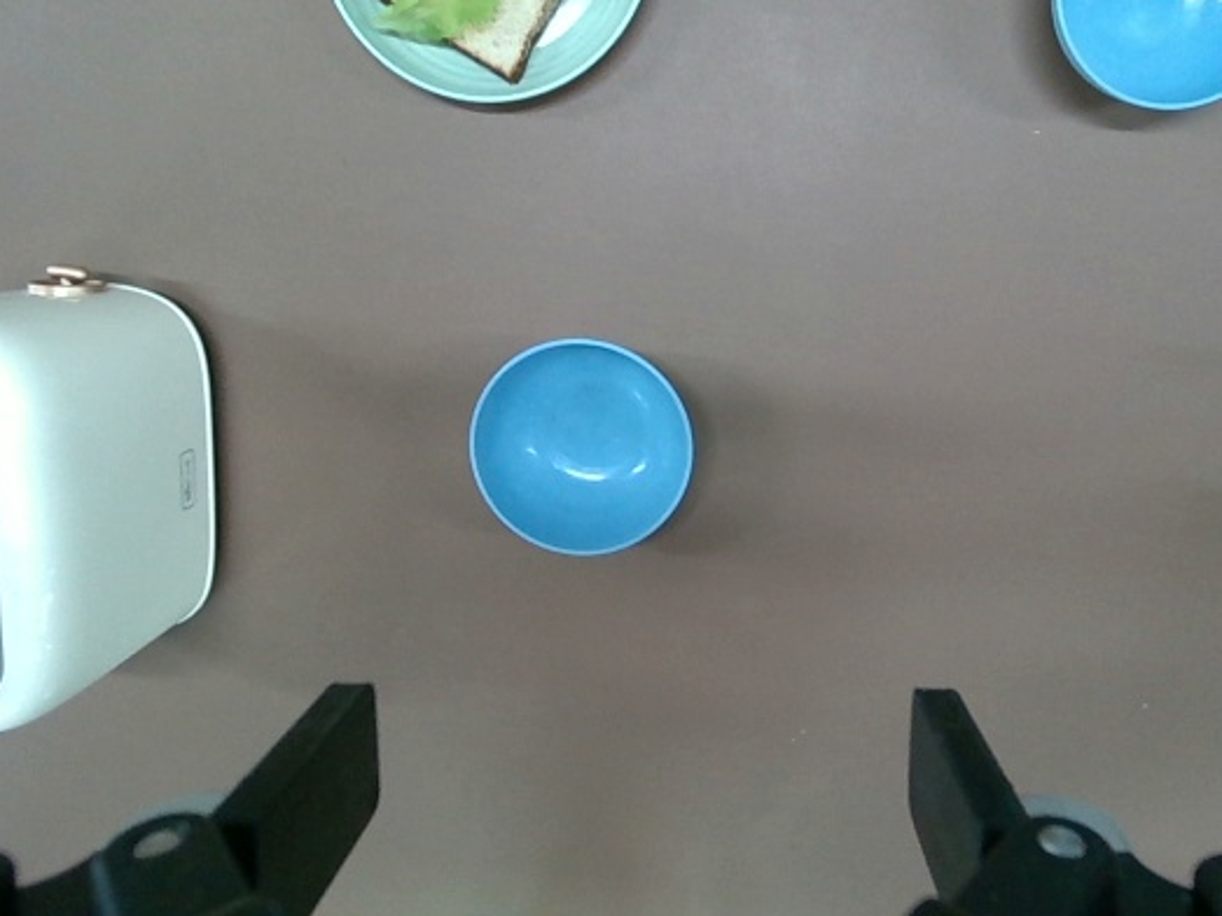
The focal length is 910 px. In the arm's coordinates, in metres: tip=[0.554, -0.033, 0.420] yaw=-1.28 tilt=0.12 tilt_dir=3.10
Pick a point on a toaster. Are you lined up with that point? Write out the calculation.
Toaster: pixel (82, 438)
Going straight down, the gripper lands at: (715, 330)
Error right in the image: about -0.333 m
Error up in the image: about -0.034 m
Image right, in the arm's axes = (cos(yaw), sin(yaw)) = (cos(-1.28), sin(-1.28)) = (0.287, -0.958)
Image up, in the arm's axes = (-sin(yaw), cos(yaw)) = (0.958, 0.287)
Move = error right * image right + error up * image up = -0.333 * (0.287, -0.958) + (-0.034) * (0.958, 0.287) = (-0.128, 0.309) m
New position = tip + move = (0.554, -0.033) + (-0.128, 0.309) = (0.426, 0.276) m
Distance to move = sqrt((-0.128)^2 + 0.309^2) = 0.334 m
Lined up (within 0.02 m)? 0.334 >= 0.02, so no
